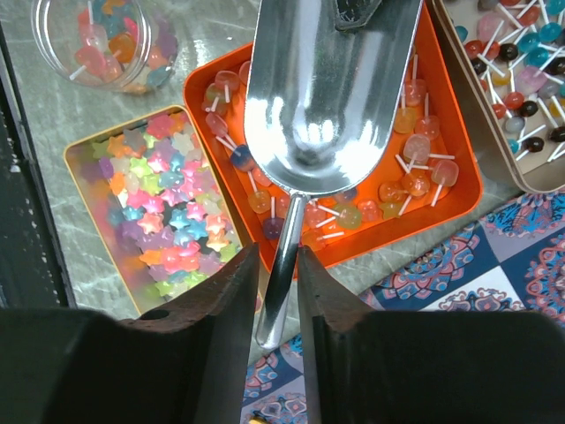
Q1. Depth reading at the point at x=418, y=173?
A1. 30.8 centimeters

Q2. Estimate the distance that separates the point at x=18, y=89 and the point at x=209, y=333.
A2. 37.1 centimeters

Q3. Can you tell how far the point at x=209, y=333 is from the camera?
A3. 7.2 centimeters

Q4. Estimate the distance between the camera and the point at x=18, y=89.
A4. 32.2 centimeters

Q5. what depth is the point at x=379, y=42 at
A5. 13.6 centimeters

